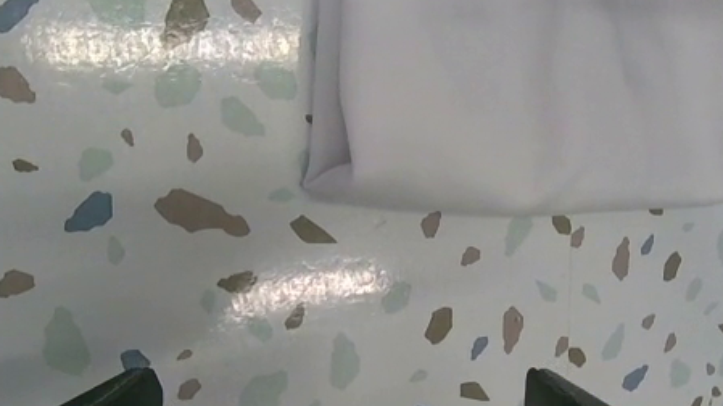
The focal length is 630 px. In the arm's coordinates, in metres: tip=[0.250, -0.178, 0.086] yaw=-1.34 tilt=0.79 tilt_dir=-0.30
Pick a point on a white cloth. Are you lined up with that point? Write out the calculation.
White cloth: pixel (533, 45)
Going straight down, the gripper lands at: (244, 311)
Gap right in the image ≈ 0.112 m
Gap up in the image ≈ 0.095 m
Image right, in the arm's axes = (cos(yaw), sin(yaw)) = (cos(-1.34), sin(-1.34)) = (0.229, -0.973)
Image up, in the arm's axes = (-sin(yaw), cos(yaw)) = (0.973, 0.229)
Move = gap right × image right + gap up × image up = 0.112 × (0.229, -0.973) + 0.095 × (0.973, 0.229) = (0.118, -0.087) m
New position = tip + move = (0.250, -0.178) + (0.118, -0.087) = (0.368, -0.265) m
Distance to move = √(0.118² + (-0.087)²) = 0.147 m
Lined up (within 0.02 m)? 0.147 ≥ 0.02, so no
